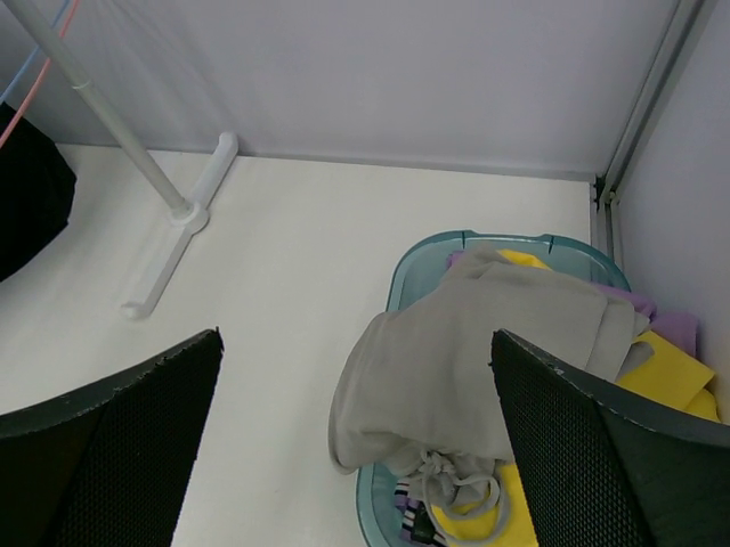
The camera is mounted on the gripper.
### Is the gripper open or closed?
The gripper is open, with a wide gap between its two black fingers.

### How far from the camera would you say the point seen at (439, 359) is? (Unit: mm)
Around 322mm.

### Pixel (49, 323) and the teal basket seen at (422, 256): which of them is farther from the lens?
Pixel (49, 323) sits farther back.

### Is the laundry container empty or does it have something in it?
Full of fabric items

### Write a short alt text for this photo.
A robot gripper's view of a teal basket of clothes on a white surface, with part of a white stand nearby.

